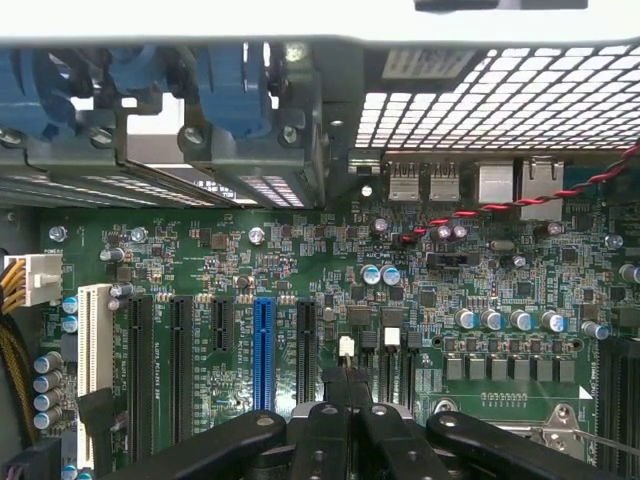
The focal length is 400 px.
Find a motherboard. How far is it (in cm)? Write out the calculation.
Position in the image: (478, 319)
Edge pixels: (43, 334), (609, 327)
Span in pixels = sqrt((609 - 43)^2 + (334 - 327)^2) = 566 px
Actual span: about 27.3 cm
Distance from the camera = focal length * actual span / span in pixels = 400 * 27.3 / 566 = 19.3 cm
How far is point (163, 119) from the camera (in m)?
0.085
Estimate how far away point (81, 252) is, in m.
0.196
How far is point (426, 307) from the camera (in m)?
0.189
